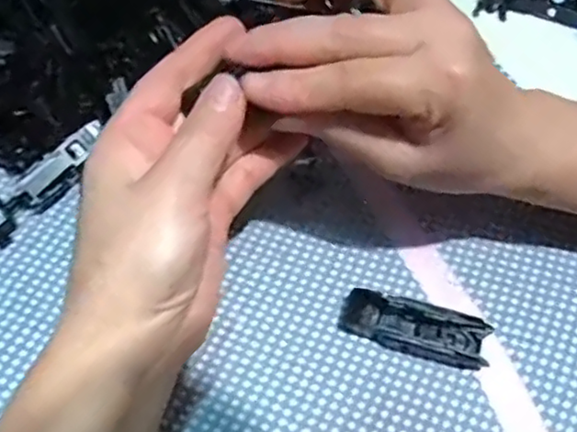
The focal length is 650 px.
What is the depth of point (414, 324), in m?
0.297
